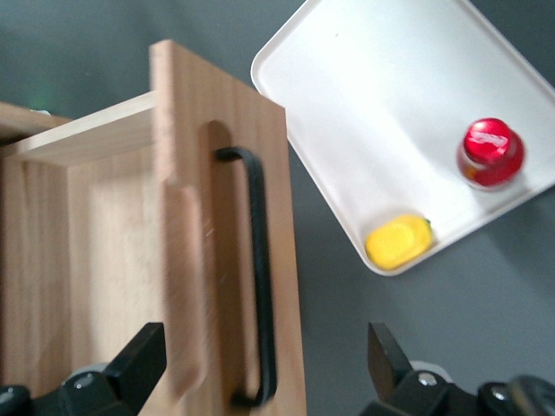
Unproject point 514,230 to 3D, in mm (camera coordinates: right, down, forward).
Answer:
(251, 24, 358)

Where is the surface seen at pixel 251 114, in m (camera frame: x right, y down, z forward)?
(-0.020, -0.072, 0.268)

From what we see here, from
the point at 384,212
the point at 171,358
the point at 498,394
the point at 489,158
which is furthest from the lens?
the point at 384,212

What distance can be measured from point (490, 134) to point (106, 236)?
1.153 feet

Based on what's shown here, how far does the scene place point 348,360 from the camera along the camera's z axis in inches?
17.76

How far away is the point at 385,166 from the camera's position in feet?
1.410

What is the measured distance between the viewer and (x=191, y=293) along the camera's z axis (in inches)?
7.41

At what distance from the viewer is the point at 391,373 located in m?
0.102

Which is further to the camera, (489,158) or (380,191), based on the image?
(380,191)

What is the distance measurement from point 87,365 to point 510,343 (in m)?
0.446

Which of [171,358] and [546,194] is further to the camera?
[546,194]

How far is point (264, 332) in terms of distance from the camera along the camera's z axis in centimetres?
19.8

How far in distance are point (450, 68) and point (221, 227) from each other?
0.342 metres

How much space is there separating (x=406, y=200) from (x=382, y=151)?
68mm

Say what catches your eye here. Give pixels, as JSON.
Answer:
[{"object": "long black wire handle", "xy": [259, 281]}]

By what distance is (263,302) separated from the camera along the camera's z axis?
20.1 centimetres

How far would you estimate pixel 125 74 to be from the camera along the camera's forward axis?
0.698m

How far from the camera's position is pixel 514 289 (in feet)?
1.172
